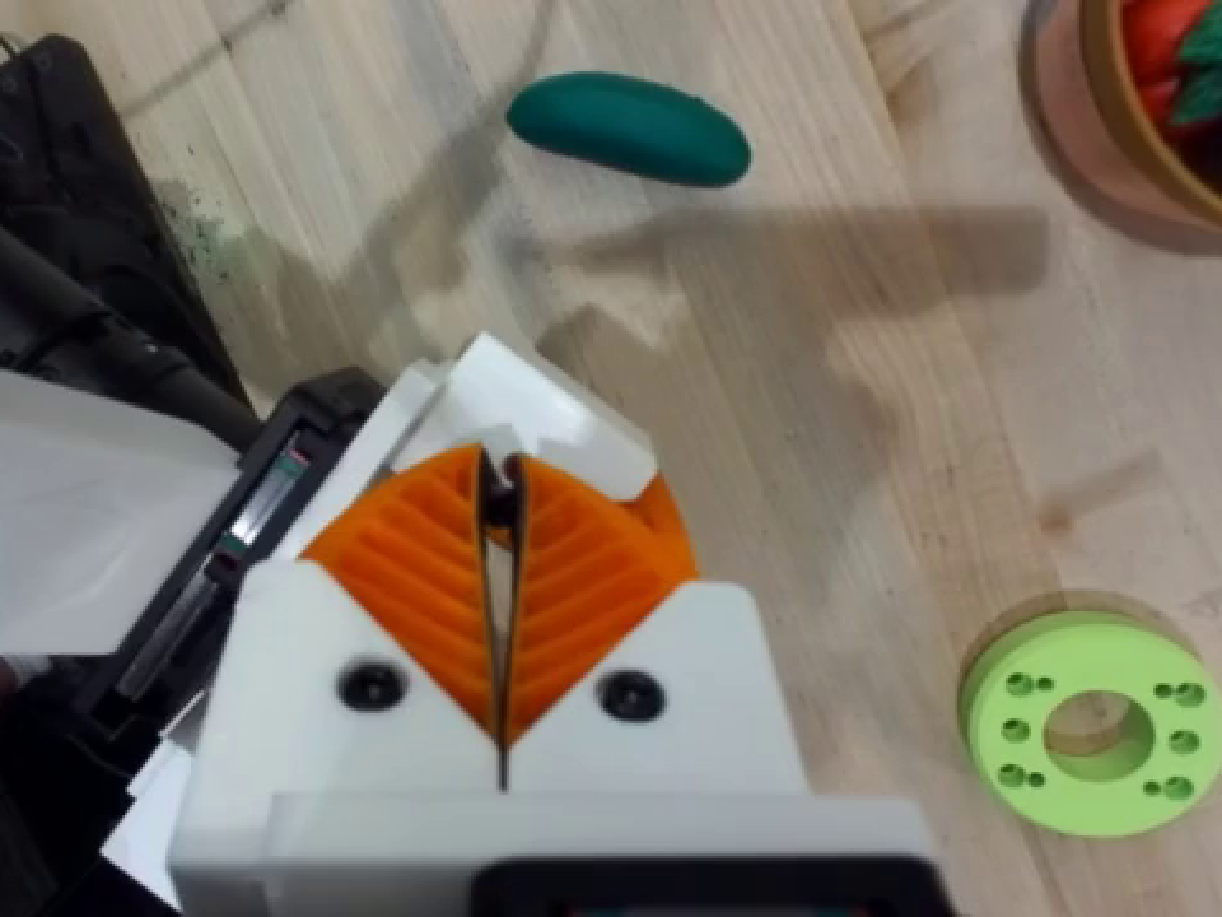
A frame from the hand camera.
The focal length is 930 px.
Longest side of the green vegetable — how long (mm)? 89 millimeters
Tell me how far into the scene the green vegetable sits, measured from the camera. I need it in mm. 334 millimeters
